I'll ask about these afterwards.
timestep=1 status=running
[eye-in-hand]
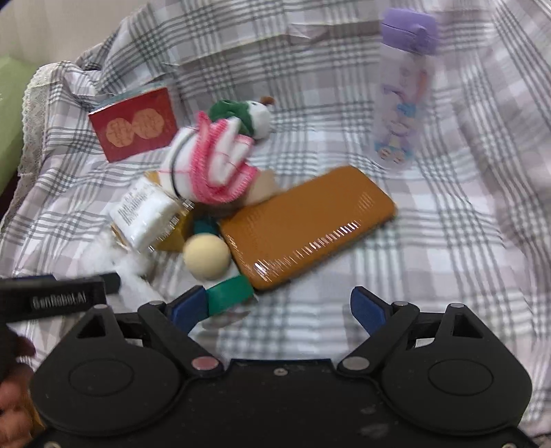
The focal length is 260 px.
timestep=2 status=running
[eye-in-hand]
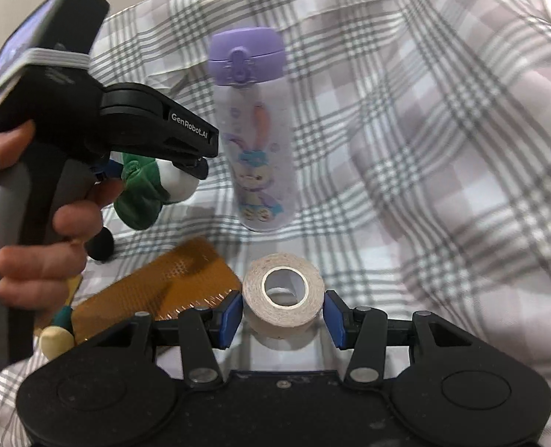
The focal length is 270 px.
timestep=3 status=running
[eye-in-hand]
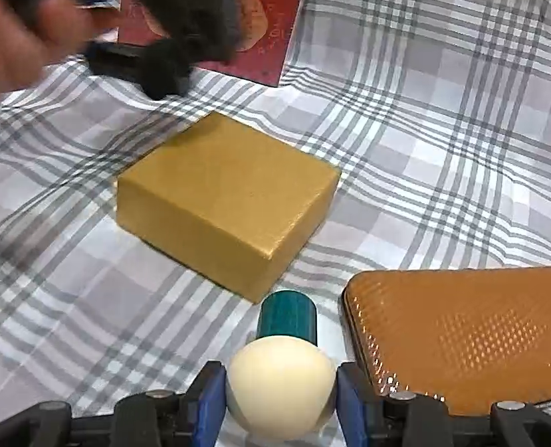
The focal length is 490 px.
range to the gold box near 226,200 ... 23.1 cm.
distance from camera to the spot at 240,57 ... 36.9 cm.
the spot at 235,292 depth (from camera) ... 23.1 cm.
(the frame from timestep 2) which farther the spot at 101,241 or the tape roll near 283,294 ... The spot at 101,241.
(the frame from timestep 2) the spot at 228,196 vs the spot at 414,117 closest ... The spot at 414,117.
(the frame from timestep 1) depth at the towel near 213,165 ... 18.7 cm.
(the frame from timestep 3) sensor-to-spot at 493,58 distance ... 34.4 cm.
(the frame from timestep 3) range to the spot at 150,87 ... 22.0 cm.
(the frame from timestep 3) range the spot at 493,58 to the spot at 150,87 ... 26.6 cm.
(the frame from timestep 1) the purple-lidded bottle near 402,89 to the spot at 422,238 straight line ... 14.5 cm.
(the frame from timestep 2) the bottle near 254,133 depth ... 20.6 cm.
